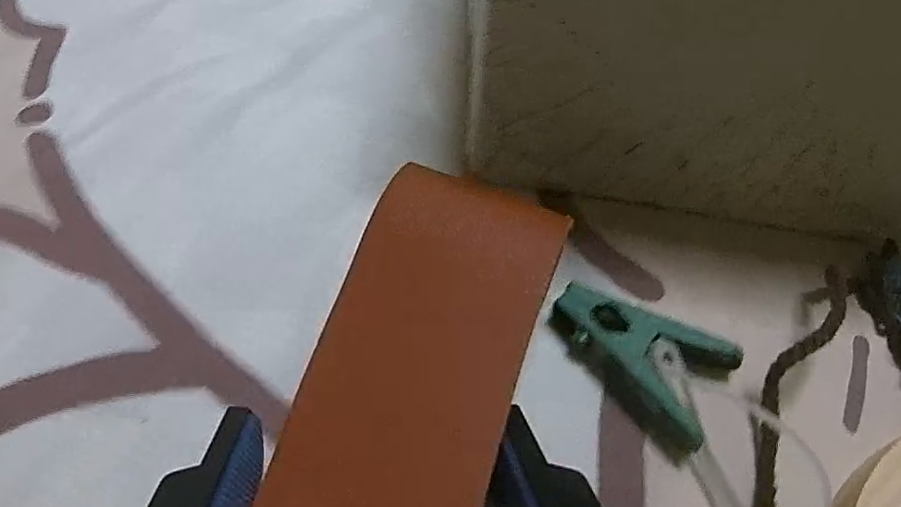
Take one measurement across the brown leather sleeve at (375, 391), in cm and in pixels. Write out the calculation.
Physical size ~ 4.0 cm
Opposite edges: (306, 371), (501, 429)
Apparent size = sqrt((501 - 306)**2 + (429 - 371)**2) = 203 px
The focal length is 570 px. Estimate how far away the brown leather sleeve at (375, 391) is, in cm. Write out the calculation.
Distance = focal length * physical size / apparent size = 570 * 4.0 / 203 = 11.2 cm
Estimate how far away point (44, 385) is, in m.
0.121
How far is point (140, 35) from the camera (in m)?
0.197
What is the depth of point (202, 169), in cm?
16.1
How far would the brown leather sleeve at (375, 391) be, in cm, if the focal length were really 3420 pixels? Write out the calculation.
Distance = focal length * physical size / apparent size = 3420 * 4.0 / 203 = 67.4 cm
